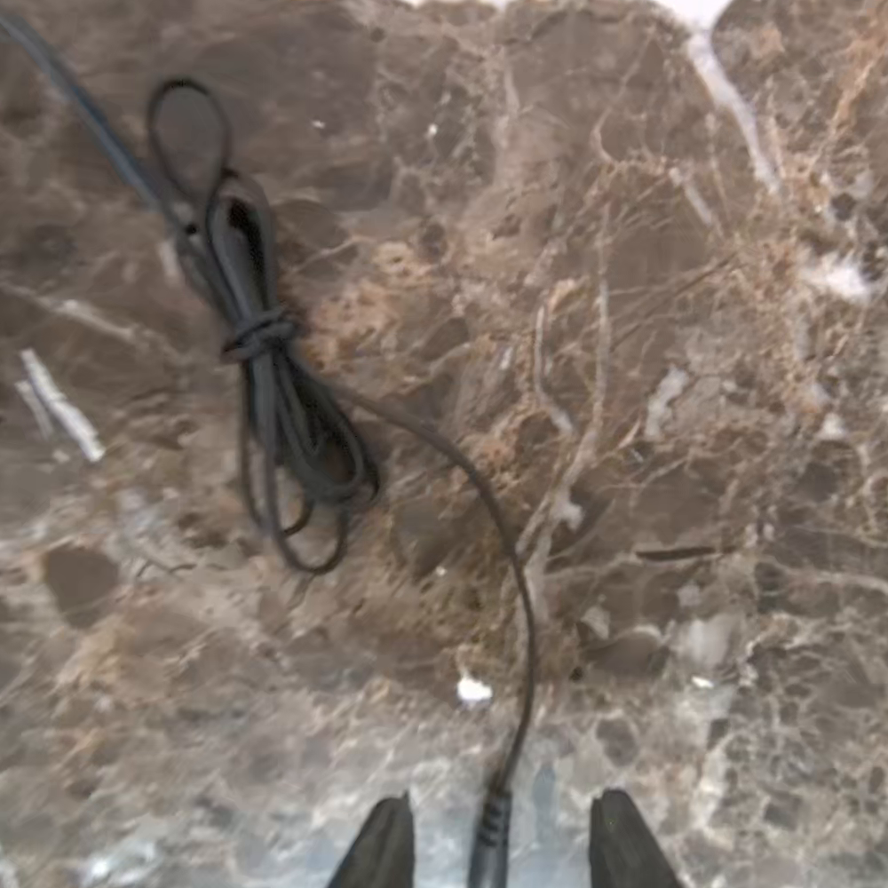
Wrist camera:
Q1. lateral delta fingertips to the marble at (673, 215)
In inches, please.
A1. 1.5 inches right, roughly.

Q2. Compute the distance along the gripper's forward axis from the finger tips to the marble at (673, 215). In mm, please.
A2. 80 millimeters more.

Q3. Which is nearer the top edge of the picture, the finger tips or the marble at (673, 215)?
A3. The marble at (673, 215) is closer to the top edge than the finger tips.

